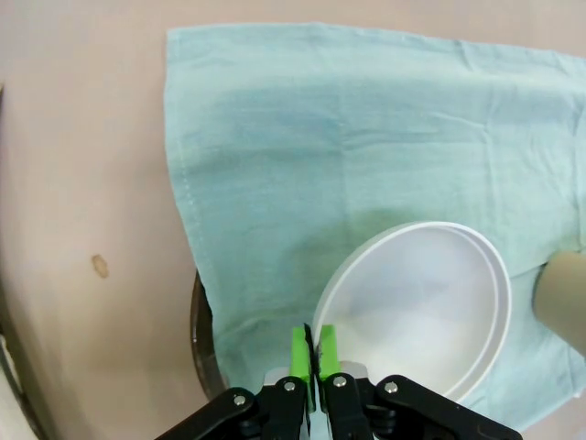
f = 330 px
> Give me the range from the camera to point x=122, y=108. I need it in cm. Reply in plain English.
The distance from the camera to point x=122, y=108 is 16.5 cm.
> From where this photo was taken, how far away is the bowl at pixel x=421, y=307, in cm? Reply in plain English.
From the viewpoint of this photo, the bowl at pixel x=421, y=307 is 16.9 cm away.
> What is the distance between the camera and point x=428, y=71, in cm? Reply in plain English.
The depth at point x=428, y=71 is 20.2 cm.
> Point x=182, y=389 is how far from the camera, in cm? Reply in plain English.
The estimated depth of point x=182, y=389 from the camera is 18.8 cm.
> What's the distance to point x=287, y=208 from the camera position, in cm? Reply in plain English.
From where the picture was taken, point x=287, y=208 is about 19.0 cm away.
